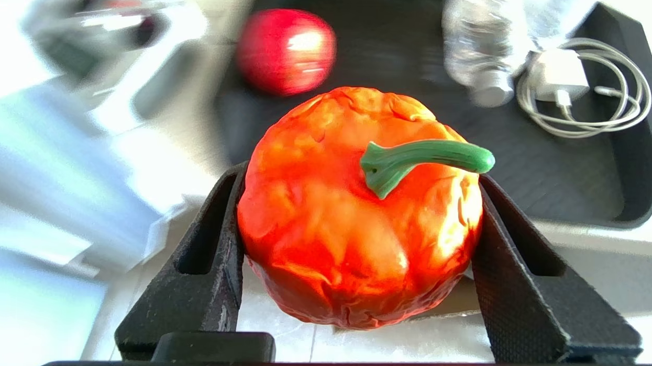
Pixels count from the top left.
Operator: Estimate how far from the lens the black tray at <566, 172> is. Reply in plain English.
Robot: In this image, the depth of the black tray at <566, 172> is roughly 31.3 cm.
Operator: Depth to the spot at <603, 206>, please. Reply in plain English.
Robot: The z-distance from the camera to the spot at <603, 206> is 29.8 cm.
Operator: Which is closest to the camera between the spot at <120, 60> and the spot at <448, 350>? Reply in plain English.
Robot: Of the spot at <120, 60> and the spot at <448, 350>, the camera is closer to the spot at <120, 60>.
